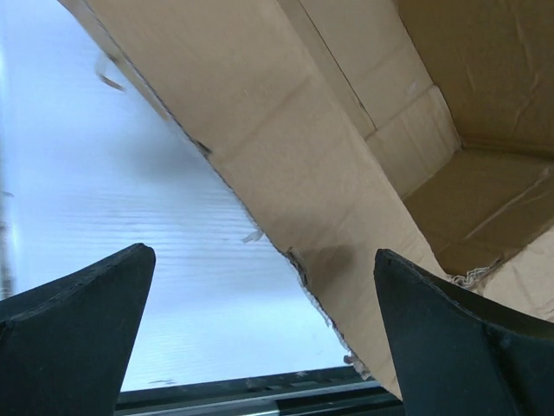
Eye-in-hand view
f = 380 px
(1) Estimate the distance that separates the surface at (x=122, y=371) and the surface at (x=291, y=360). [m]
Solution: 0.245 m
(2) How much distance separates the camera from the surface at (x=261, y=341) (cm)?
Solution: 32.9 cm
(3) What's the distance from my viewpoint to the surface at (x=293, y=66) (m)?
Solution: 0.139 m
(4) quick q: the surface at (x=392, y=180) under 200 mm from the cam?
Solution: nope
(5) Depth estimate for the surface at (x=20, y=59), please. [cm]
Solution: 23.6 cm
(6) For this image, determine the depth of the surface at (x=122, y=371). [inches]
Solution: 4.8 in
